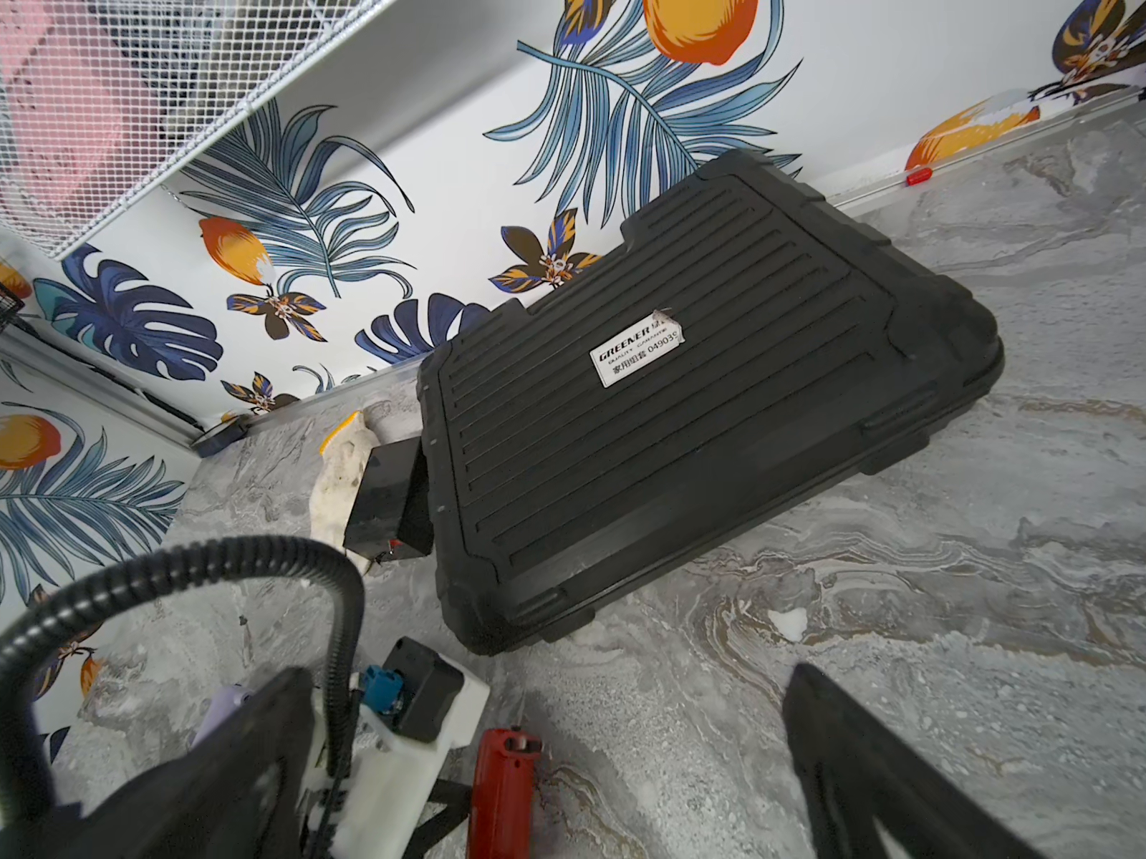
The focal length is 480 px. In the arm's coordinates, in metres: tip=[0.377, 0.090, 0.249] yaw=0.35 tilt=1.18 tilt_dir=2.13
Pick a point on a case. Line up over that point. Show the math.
Case: at (668, 394)
Spot straight below the gripper: (748, 783)
Gap right in the image: about 0.006 m (measured in the arm's xy plane; from this camera angle, the point appears left of the landing spot)
Gap up in the image: about 0.195 m
Image right, in the arm's axes = (cos(yaw), sin(yaw)) = (cos(0.35), sin(0.35)) = (0.939, 0.343)
Image up, in the arm's axes = (-sin(yaw), cos(yaw)) = (-0.343, 0.939)
Move = gap right * image right + gap up * image up = 0.006 * (0.939, 0.343) + 0.195 * (-0.343, 0.939) = (-0.061, 0.185) m
Target = tip + move = (0.377, 0.090) + (-0.061, 0.185) = (0.316, 0.275) m
Distance to move = sqrt((-0.061)^2 + 0.185^2) = 0.195 m
Lined up before the move (within 0.02 m)? 0.195 >= 0.02, so no
